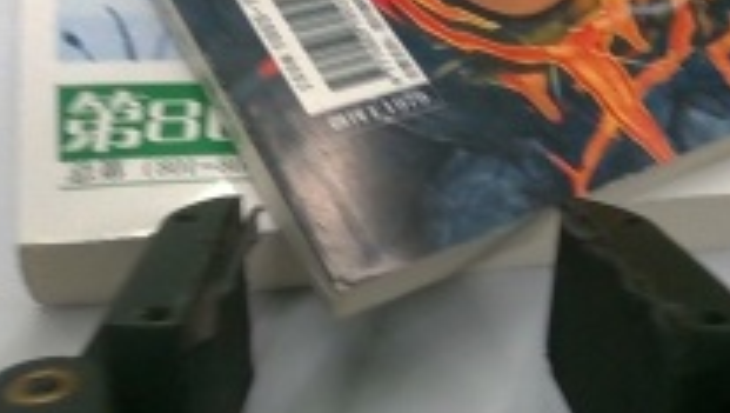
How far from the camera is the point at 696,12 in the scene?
0.137m

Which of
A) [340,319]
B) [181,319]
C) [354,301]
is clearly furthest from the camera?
[340,319]

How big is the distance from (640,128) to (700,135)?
1.1 cm

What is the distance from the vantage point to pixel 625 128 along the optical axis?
4.57 inches

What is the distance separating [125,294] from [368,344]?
49 millimetres

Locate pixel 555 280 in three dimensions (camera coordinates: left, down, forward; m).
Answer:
(-0.023, 0.009, 0.092)

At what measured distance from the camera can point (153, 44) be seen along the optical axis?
0.120 m

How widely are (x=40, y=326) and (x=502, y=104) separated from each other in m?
0.072

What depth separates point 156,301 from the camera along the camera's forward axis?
0.072 meters

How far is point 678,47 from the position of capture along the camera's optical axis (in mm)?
131

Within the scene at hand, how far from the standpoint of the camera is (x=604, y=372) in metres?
0.080

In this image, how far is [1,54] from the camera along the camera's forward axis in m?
0.134

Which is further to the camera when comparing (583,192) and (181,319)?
(583,192)

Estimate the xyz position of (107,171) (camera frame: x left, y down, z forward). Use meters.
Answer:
(0.035, -0.005, 0.105)

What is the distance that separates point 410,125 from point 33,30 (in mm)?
60

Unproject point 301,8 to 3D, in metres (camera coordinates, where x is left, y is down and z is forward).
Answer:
(0.010, -0.030, 0.119)

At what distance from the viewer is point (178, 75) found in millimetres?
117

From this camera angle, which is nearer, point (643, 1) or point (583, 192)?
point (583, 192)

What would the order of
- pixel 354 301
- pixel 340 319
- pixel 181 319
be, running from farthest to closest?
pixel 340 319, pixel 354 301, pixel 181 319

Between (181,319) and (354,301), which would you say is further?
(354,301)

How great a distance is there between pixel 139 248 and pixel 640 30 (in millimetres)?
89

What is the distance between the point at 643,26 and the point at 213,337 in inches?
3.72

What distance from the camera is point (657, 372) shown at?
0.069m
